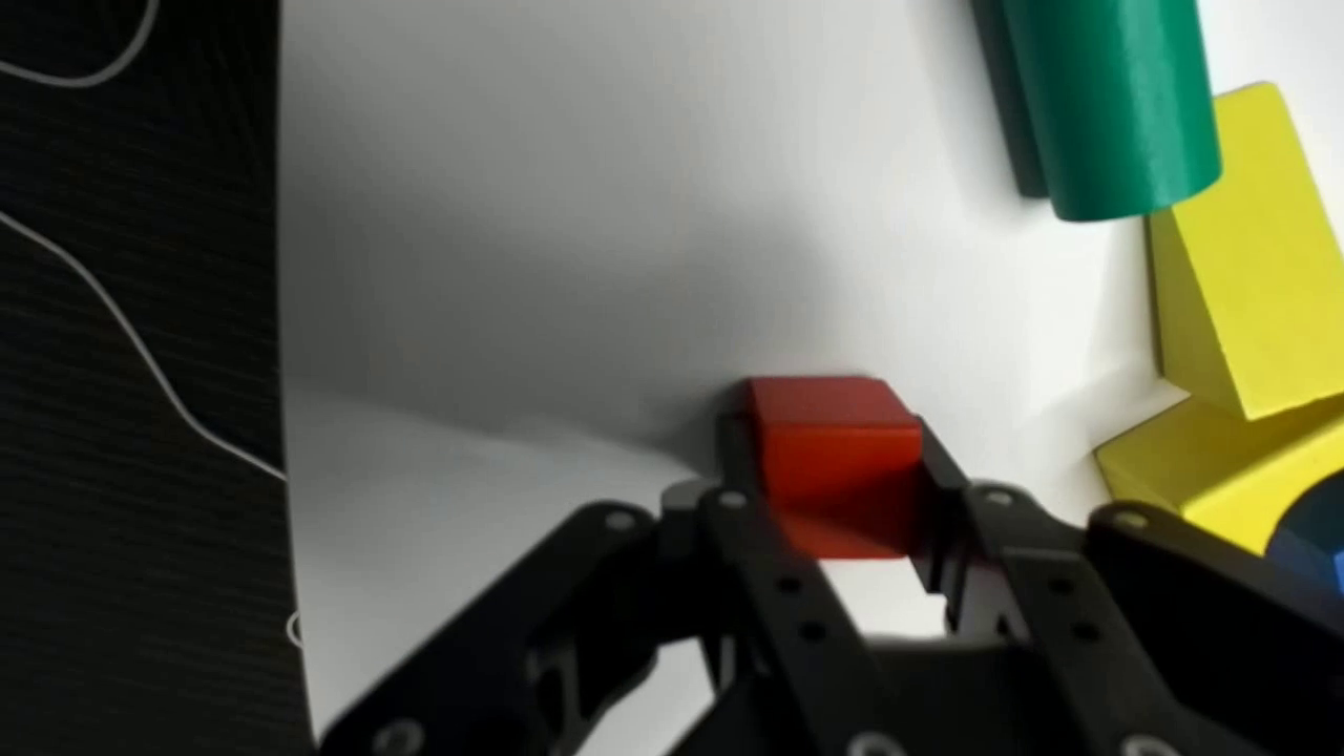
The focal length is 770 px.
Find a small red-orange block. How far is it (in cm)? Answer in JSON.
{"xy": [839, 474], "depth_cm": 15.0}
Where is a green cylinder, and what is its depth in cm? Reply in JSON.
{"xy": [1118, 105], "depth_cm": 14.3}
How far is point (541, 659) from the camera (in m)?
0.093
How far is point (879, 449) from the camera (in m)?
0.147
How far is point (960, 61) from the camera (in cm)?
15.9
